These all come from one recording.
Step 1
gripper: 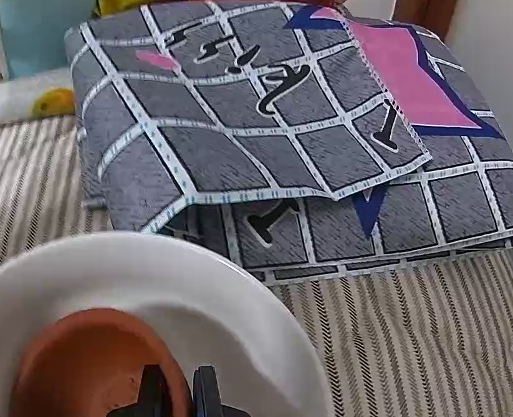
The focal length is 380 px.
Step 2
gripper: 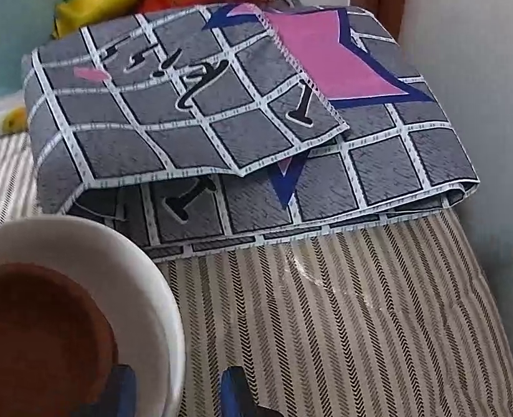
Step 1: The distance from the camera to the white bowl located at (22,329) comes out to 10 centimetres.
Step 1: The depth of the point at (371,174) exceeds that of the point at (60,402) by 9 centimetres.
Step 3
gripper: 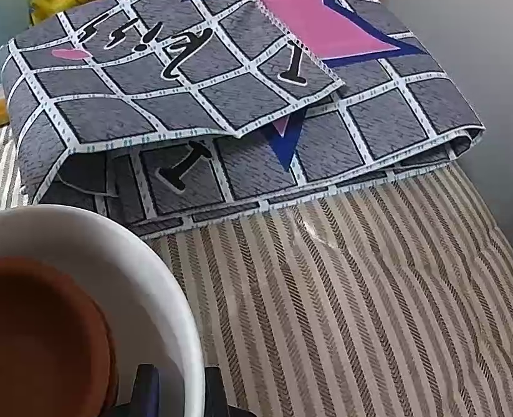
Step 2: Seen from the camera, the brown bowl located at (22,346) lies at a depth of 10 centimetres.
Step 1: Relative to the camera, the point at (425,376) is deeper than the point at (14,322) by 6 centimetres.
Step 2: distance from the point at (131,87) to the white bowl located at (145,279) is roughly 14 centimetres
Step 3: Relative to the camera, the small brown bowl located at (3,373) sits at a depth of 9 centimetres.
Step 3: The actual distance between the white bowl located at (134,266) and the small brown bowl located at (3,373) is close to 5 centimetres.
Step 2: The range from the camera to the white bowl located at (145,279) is 13 centimetres.
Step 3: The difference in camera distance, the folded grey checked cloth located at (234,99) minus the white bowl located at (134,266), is 9 centimetres.
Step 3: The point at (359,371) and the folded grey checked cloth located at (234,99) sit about 15 centimetres from each other.
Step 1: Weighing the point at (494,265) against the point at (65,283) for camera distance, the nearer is the point at (65,283).
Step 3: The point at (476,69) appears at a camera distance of 32 centimetres.
